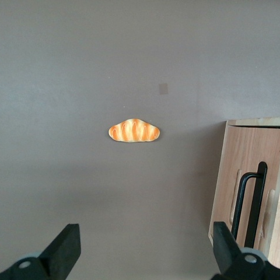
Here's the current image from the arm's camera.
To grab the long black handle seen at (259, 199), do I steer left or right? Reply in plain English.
Looks like right.
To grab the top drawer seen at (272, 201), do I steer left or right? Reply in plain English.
right
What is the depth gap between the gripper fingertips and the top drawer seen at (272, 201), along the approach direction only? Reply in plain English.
Around 6.3 inches forward.
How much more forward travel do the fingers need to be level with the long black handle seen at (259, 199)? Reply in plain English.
7.7 inches in the pointing direction.
